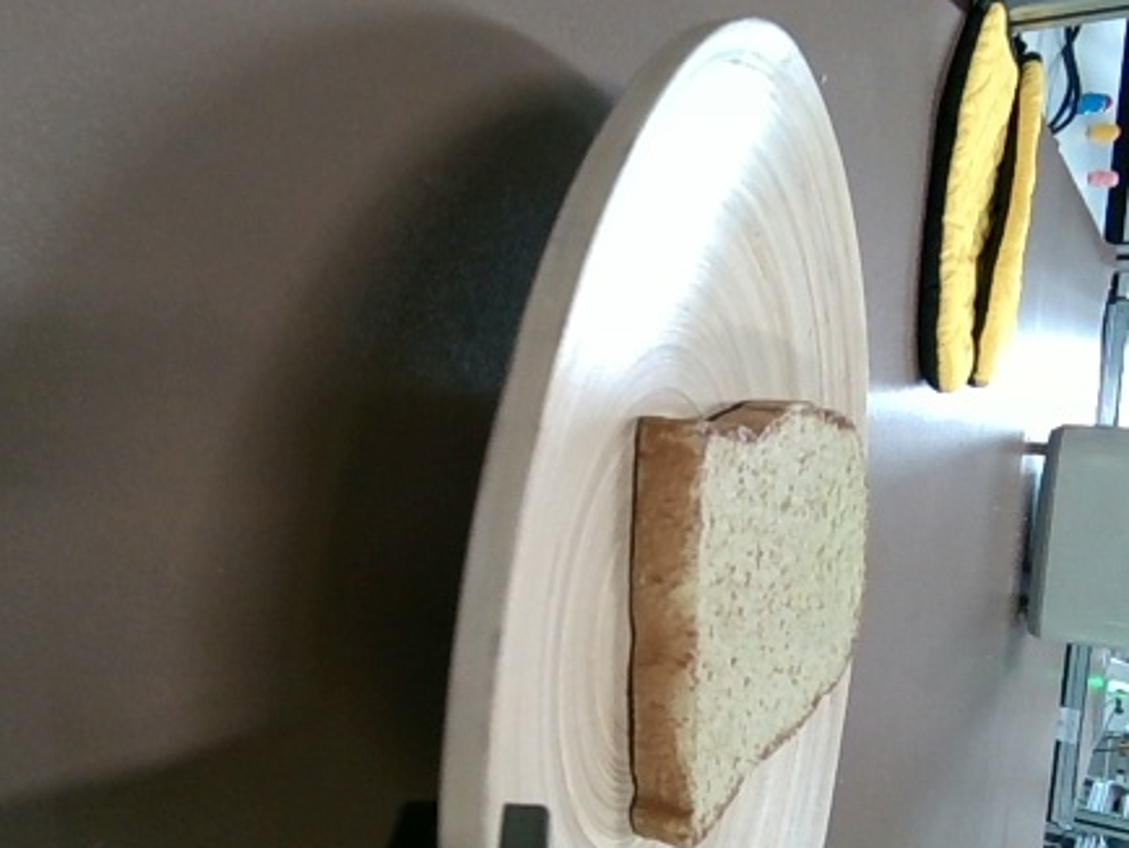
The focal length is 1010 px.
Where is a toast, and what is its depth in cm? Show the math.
Pixel: (753, 604)
Opposite edges: (746, 401), (746, 784)
Size in the image = 784 − 401 = 383 px
Real size ≈ 11.2 cm
Depth = focal length × real size / size in the image = 1010 × 11.2 / 383 = 29.5 cm
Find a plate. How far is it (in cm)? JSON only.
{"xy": [716, 277], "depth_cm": 27.1}
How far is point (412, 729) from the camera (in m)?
0.230
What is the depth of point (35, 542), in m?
0.150
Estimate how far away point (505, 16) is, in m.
0.234
